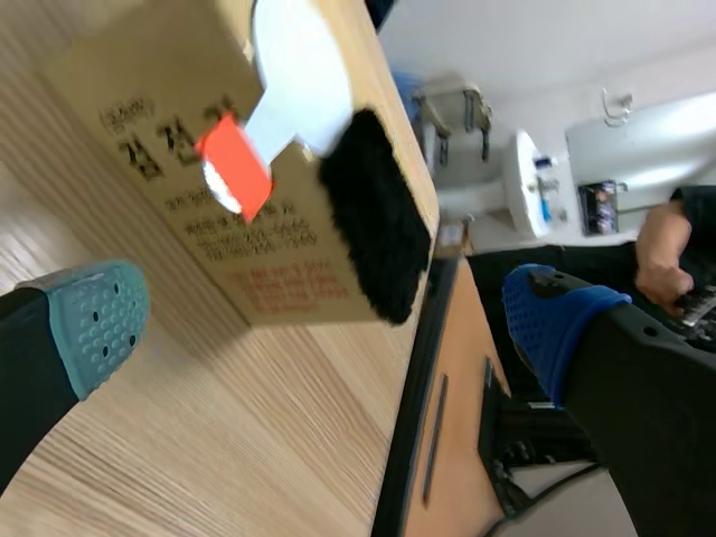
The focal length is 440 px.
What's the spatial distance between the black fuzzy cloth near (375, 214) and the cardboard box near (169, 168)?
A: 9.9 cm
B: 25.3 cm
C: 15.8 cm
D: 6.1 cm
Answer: A
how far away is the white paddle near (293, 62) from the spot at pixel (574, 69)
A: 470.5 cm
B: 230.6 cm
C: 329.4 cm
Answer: B
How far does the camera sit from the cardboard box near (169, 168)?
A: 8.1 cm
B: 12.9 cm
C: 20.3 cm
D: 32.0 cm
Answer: C
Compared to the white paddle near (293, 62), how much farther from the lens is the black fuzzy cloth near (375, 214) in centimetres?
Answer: 2.7 cm
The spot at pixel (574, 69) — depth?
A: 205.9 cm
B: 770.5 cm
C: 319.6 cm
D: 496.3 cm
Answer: A
